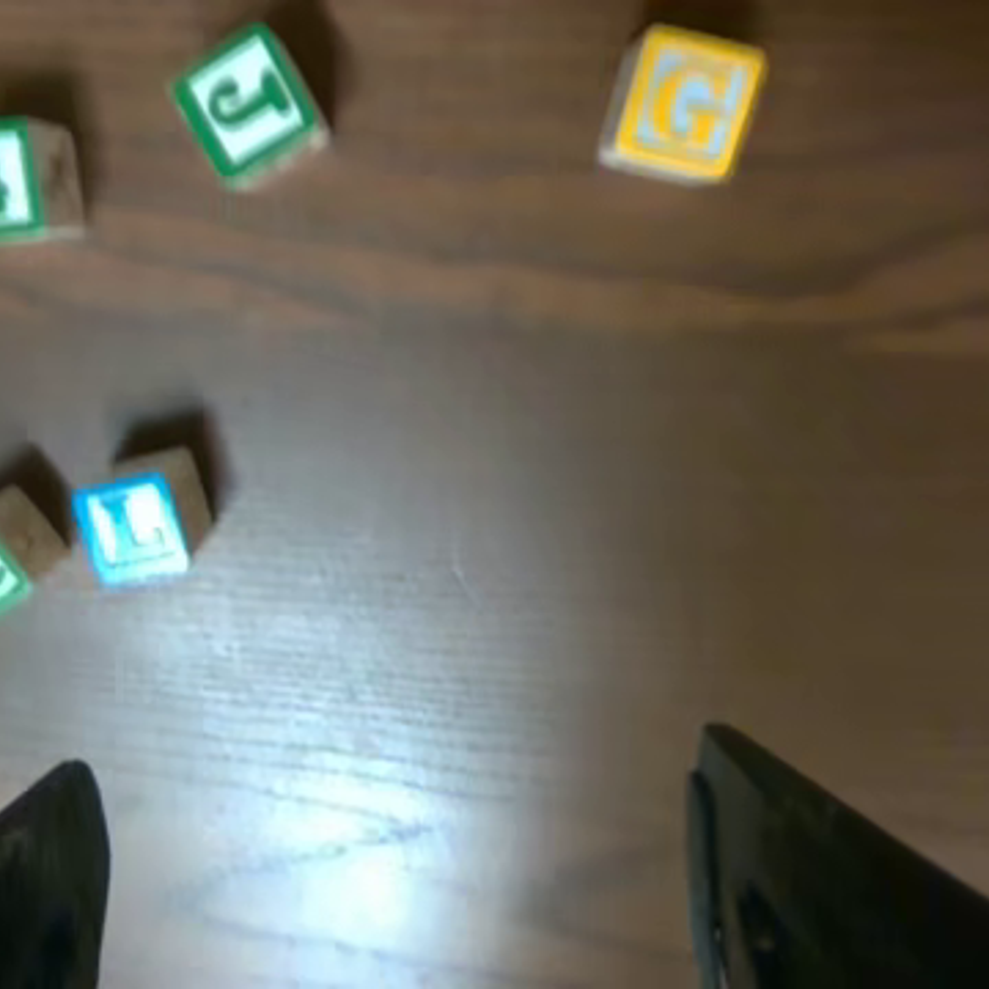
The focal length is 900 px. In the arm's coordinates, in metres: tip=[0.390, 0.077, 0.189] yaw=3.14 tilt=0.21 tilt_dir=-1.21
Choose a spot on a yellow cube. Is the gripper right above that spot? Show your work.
Yellow cube: at (693, 72)
Where the gripper would land: (420, 458)
Error right in the picture ≈ 0.068 m
Error up in the picture ≈ 0.106 m
Picture right, in the arm's axes = (cos(yaw), sin(yaw)) = (cos(3.14), sin(3.14)) = (-1.000, 0.002)
Picture up, in the arm's axes = (-sin(yaw), cos(yaw)) = (-0.002, -1.000)
Move = error right * picture right + error up * picture up = 0.068 * (-1.000, 0.002) + 0.106 * (-0.002, -1.000) = (-0.068, -0.106) m
Goal = tip + move = (0.390, 0.077) + (-0.068, -0.106) = (0.322, -0.029) m
Distance to move = sqrt((-0.068)^2 + (-0.106)^2) = 0.126 m
Lined up (within 0.02 m)? 0.126 >= 0.02, so no
